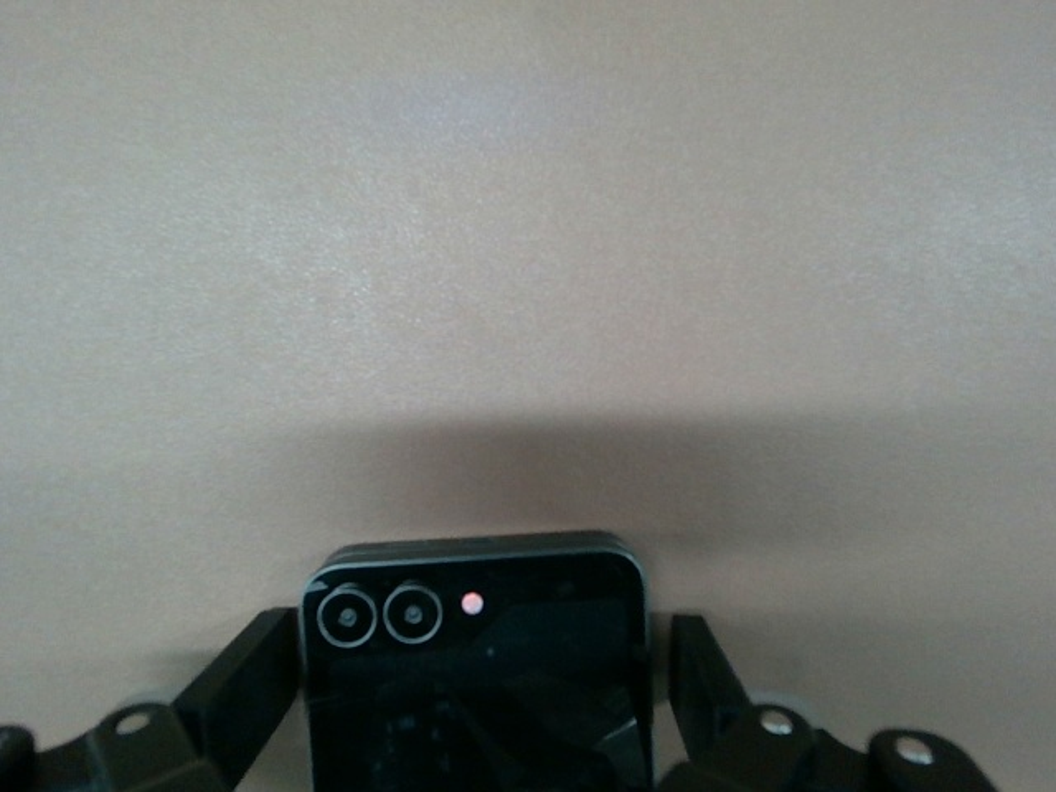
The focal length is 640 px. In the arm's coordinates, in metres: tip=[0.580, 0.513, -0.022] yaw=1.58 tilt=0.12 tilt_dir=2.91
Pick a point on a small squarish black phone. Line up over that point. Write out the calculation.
Small squarish black phone: at (480, 695)
Spot straight below the gripper: (490, 631)
Error right in the picture ~ -0.001 m
Error up in the picture ~ -0.001 m
Picture right, in the arm's axes = (cos(yaw), sin(yaw)) = (cos(1.58), sin(1.58)) = (-0.009, 1.000)
Picture up, in the arm's axes = (-sin(yaw), cos(yaw)) = (-1.000, -0.009)
Move = error right * picture right + error up * picture up = -0.001 * (-0.009, 1.000) + (-0.001) * (-1.000, -0.009) = (0.001, -0.001) m
Target = tip + move = (0.580, 0.513) + (0.001, -0.001) = (0.581, 0.512) m
Distance to move = sqrt(0.001**2 + (-0.001)**2) = 0.001 m
Lined up before moving (within 0.02 m)? 0.001 < 0.02, so yes
